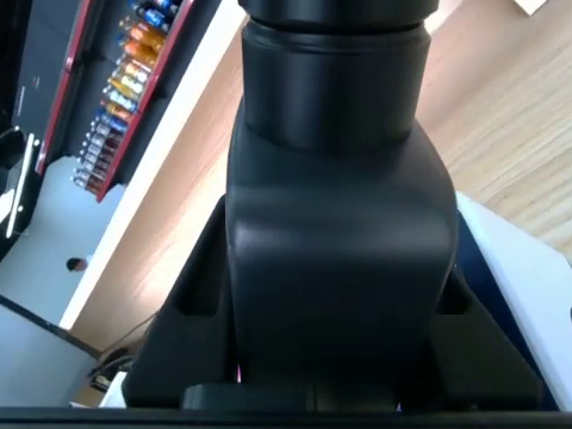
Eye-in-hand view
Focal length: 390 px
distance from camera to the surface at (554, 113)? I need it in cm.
20.9
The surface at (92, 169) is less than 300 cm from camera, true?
yes
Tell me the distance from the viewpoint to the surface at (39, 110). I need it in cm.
201.9
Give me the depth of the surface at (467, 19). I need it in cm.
32.9
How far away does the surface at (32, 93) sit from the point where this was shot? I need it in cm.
197.7
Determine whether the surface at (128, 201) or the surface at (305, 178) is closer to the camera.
surface at (305, 178)
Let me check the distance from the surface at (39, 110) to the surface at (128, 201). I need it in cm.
197.9
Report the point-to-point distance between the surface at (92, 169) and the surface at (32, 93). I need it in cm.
47.5
